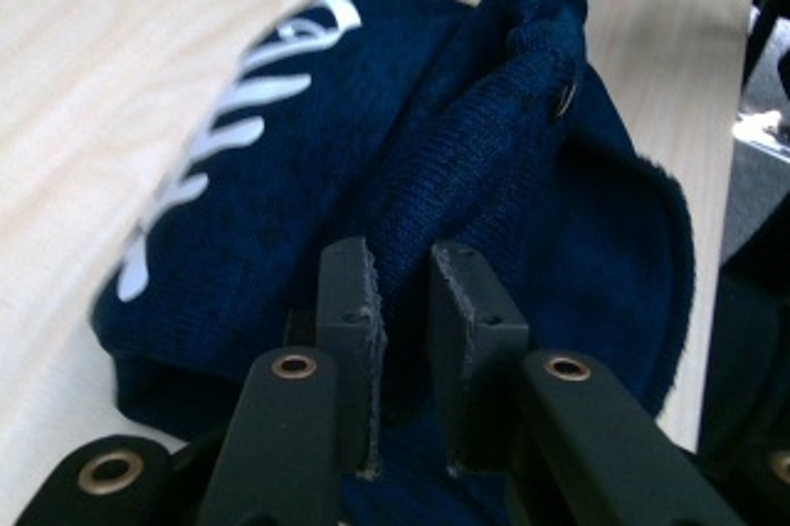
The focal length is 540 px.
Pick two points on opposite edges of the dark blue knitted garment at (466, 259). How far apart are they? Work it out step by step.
Real size ≈ 18.0 cm
Opposite edges: (217, 113), (671, 379)
Size in the image = √((671 - 217)² + (379 - 113)²) = 526 px
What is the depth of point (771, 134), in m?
1.151
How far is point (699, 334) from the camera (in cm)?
21.3
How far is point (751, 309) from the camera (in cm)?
33.1
